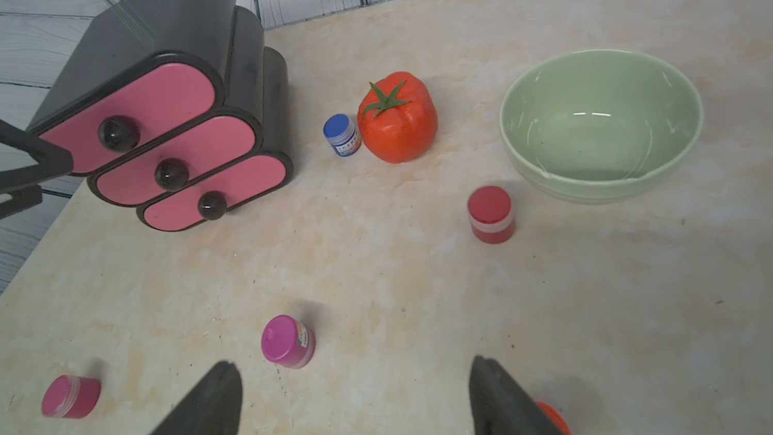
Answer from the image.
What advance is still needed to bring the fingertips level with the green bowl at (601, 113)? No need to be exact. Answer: Something like 20 cm.
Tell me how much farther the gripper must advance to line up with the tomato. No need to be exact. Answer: 23 cm from the fingertips.
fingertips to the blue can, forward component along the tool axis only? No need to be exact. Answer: 28 cm along the approach axis.
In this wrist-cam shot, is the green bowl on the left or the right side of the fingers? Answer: Pretty sure it's right.
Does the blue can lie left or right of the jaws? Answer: Should be left.
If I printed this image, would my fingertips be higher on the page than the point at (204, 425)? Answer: Yes.
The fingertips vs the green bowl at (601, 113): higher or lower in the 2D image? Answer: The fingertips are lower in the 2D image.
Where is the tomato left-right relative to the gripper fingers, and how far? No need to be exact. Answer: Estimate: 3 cm right.
